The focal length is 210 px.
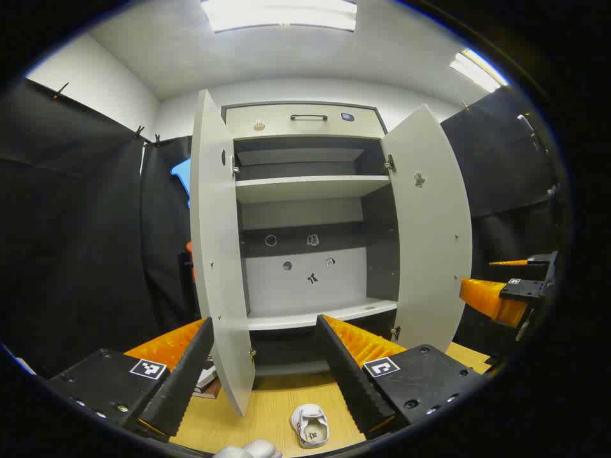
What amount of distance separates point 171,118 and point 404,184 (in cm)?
181.6

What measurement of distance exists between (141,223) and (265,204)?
0.712 m

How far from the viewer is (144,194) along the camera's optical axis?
32.50 inches

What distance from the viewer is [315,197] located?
2.375 ft

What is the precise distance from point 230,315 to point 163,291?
80.8cm

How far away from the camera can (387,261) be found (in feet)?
2.095

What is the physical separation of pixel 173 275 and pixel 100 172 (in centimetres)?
69.1

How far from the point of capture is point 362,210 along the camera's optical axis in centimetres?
80.0

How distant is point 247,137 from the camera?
0.470m

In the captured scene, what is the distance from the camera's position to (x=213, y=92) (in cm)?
122.6

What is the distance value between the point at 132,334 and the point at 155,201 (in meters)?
0.801

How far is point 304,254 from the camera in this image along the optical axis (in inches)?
29.65

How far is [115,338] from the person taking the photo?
0.447m

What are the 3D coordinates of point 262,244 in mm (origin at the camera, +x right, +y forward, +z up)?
(-155, 723, -65)

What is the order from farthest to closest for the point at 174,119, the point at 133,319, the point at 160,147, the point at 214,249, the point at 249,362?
the point at 174,119 → the point at 160,147 → the point at 133,319 → the point at 249,362 → the point at 214,249

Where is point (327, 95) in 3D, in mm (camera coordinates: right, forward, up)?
(250, 1380, 1274)

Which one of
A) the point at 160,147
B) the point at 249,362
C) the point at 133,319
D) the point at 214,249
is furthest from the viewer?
the point at 160,147

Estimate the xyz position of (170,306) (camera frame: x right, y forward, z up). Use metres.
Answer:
(-0.697, 0.830, -0.475)

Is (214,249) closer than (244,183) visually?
Yes

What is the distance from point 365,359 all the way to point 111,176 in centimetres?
107.2

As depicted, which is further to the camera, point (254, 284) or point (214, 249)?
point (254, 284)

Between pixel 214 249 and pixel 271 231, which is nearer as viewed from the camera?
pixel 214 249

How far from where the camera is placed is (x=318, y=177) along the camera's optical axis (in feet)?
1.748
